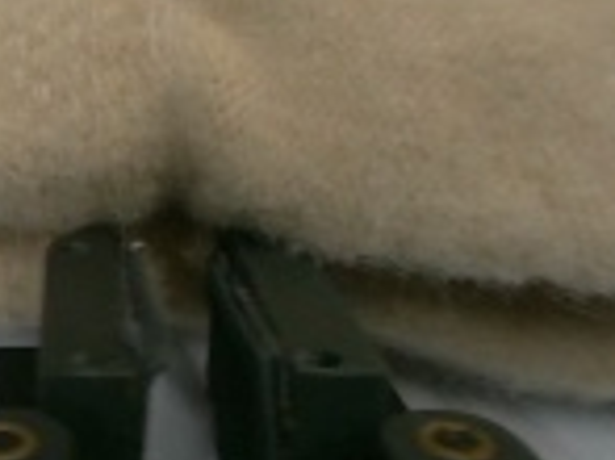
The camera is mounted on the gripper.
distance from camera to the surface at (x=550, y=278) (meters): 0.09
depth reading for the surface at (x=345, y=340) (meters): 0.08
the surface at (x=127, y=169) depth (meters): 0.09
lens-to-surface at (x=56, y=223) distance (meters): 0.10
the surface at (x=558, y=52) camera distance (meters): 0.11
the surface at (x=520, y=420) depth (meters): 0.10
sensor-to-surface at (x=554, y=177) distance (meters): 0.09
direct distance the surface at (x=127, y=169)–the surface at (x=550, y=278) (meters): 0.04
